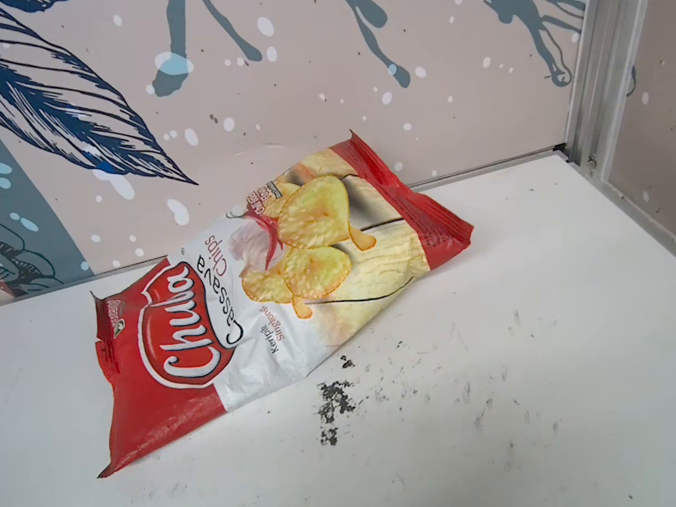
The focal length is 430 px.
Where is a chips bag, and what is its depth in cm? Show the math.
Location: (227, 324)
Opposite edges: (114, 395), (415, 192)
Size in pixels = sqrt((415 - 114)**2 + (395 - 192)**2) = 363 px
True size ~ 25.5 cm
Distance = focal length * true size / size in pixels = 430 * 25.5 / 363 = 30.2 cm
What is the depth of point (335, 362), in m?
0.313
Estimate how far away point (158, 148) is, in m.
0.417
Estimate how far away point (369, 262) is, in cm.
29.2
